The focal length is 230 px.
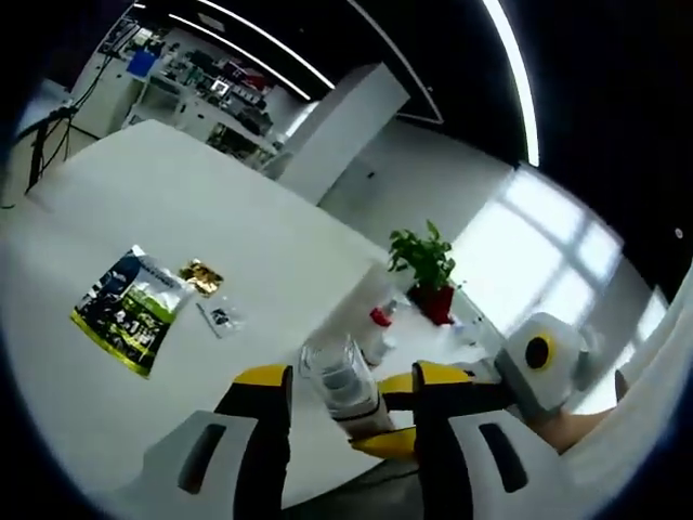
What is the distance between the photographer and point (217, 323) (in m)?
0.264

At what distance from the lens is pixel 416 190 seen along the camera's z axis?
295.1 cm

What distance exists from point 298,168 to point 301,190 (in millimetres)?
326

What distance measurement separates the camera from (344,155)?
294.1cm

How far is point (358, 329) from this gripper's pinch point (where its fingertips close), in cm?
20.8

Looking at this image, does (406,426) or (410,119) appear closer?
(406,426)

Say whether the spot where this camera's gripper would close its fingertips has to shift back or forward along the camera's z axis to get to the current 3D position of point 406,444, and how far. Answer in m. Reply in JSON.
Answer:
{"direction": "back", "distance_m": 0.026}

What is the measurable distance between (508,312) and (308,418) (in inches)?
95.06

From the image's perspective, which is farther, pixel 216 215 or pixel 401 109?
pixel 401 109

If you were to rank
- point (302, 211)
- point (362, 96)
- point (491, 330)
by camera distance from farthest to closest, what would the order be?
point (362, 96), point (491, 330), point (302, 211)

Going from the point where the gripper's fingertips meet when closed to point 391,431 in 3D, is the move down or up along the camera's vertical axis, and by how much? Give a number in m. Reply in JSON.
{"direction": "down", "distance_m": 0.053}

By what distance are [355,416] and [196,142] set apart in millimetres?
1094

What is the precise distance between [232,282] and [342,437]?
0.297 m

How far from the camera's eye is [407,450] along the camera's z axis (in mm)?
95

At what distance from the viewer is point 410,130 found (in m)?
3.308

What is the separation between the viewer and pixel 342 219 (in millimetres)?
3575

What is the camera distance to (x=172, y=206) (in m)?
0.357

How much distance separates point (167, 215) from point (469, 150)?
3363mm

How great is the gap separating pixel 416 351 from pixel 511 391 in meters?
0.555

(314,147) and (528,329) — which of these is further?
(314,147)

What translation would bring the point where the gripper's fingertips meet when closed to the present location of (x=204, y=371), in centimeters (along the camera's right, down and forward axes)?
(-16.2, 7.3, 7.2)

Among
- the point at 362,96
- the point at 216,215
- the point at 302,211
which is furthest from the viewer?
the point at 362,96

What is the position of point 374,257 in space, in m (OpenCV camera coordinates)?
(0.127, -0.017, 1.304)

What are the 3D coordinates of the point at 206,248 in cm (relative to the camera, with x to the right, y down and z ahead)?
(-26.4, -2.1, 35.8)

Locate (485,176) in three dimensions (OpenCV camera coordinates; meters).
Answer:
(1.699, -1.066, 2.423)

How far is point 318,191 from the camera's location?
10.328 feet

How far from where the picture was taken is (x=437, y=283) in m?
1.012
